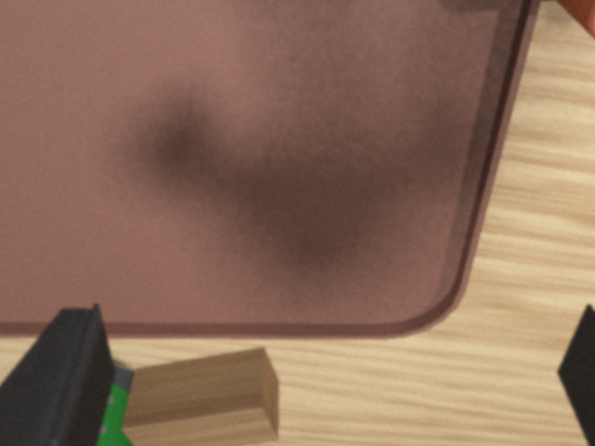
The camera is separated from the spot at column 80, row 69 by 9 inches.
Looking through the camera, the tray located at column 155, row 86 is about 10 inches away.
Looking through the camera, the block located at column 202, row 403 is about 14 inches away.
From the lens, the spot at column 83, row 173 is about 11 inches away.
